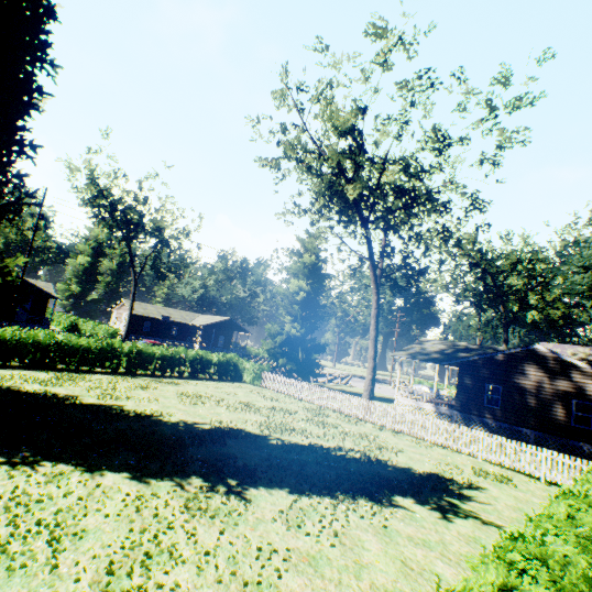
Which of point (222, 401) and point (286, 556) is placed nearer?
point (286, 556)

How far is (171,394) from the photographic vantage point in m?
20.1

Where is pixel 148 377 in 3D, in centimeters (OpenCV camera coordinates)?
(-1036, 571, 2429)

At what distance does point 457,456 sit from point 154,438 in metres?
14.2

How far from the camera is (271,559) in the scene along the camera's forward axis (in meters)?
6.62

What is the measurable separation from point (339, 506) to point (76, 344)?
66.2 ft

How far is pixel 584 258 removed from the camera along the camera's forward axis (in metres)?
27.1

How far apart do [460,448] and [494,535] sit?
916cm

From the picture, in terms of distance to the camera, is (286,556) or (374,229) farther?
(374,229)

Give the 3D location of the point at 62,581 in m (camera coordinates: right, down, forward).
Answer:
(-3.49, 4.25, 5.17)

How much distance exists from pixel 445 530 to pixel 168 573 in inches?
274

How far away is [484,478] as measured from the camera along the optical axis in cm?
1447

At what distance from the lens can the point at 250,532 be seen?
24.4ft

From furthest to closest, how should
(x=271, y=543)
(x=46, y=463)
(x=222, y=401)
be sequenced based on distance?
(x=222, y=401)
(x=46, y=463)
(x=271, y=543)

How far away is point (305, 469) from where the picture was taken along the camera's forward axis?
1181 cm

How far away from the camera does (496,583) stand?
4231mm

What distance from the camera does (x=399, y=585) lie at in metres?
6.58

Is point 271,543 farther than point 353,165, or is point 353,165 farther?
point 353,165

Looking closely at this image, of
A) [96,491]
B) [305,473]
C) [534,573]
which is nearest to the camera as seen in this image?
[534,573]

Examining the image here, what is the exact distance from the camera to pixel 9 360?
1992cm

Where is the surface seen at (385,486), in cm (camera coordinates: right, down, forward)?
(286, 615, 1147)

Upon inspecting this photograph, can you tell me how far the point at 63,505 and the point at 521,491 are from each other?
15154 mm

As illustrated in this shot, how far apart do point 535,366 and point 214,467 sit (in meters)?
23.3
